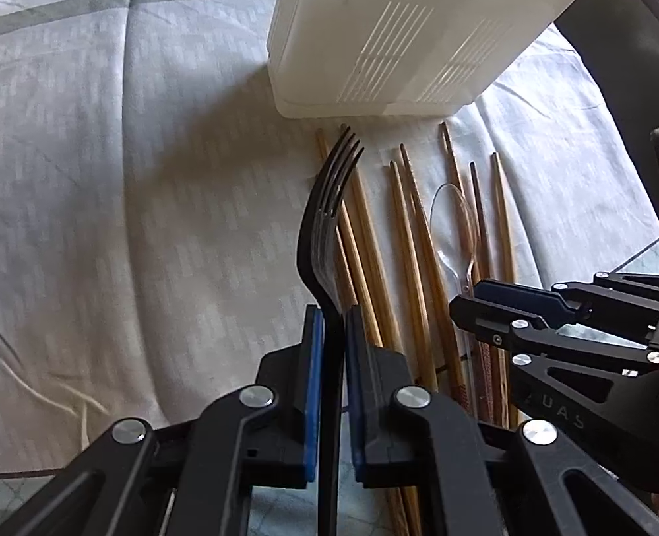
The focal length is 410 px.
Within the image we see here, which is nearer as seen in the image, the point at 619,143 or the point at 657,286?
the point at 657,286

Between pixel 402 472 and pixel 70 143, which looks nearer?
pixel 402 472

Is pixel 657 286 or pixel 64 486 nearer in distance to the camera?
pixel 64 486

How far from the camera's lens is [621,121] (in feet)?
2.305

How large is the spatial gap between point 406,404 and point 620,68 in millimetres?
939

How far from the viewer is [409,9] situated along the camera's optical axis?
0.145 m

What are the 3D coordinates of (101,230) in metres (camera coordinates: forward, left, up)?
(0.176, 0.112, 0.016)

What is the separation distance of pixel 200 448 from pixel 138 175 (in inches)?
6.39

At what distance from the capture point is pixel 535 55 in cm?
32.2

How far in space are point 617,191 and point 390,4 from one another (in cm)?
30.1

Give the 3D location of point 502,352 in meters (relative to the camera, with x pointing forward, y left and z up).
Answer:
(0.219, -0.101, -0.051)

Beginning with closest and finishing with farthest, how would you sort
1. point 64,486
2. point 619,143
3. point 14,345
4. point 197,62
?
point 64,486, point 14,345, point 197,62, point 619,143

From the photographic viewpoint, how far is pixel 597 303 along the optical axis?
0.166 meters

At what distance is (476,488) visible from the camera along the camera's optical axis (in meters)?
0.058

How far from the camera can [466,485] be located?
0.193ft

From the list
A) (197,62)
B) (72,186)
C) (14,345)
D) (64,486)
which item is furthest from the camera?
(197,62)

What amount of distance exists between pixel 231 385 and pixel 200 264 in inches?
2.31

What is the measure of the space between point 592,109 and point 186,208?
0.391m

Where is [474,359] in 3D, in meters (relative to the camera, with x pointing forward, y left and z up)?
(0.216, -0.081, -0.053)

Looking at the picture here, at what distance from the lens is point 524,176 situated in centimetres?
26.6

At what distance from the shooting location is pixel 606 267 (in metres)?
0.274

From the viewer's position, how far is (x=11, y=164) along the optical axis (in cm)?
16.6

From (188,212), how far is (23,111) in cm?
12.5
